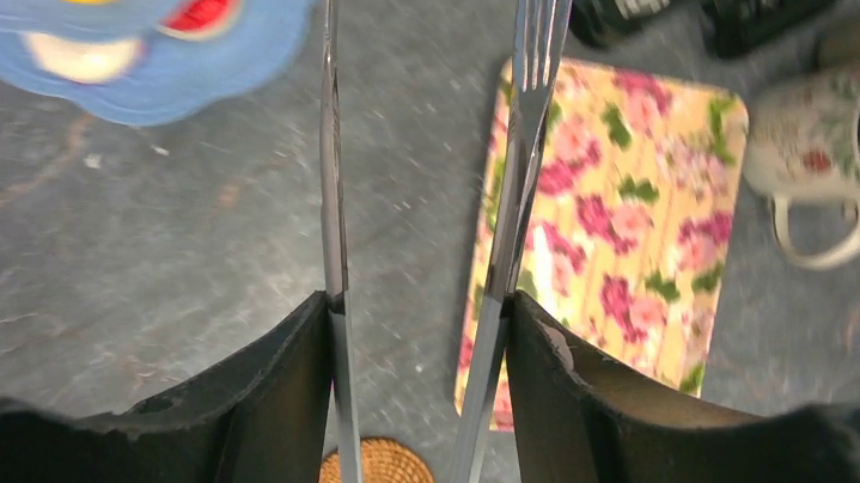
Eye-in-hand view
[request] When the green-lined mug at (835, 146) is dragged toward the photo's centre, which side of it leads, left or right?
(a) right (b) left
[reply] (b) left
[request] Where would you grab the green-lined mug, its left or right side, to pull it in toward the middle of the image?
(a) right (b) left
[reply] (b) left
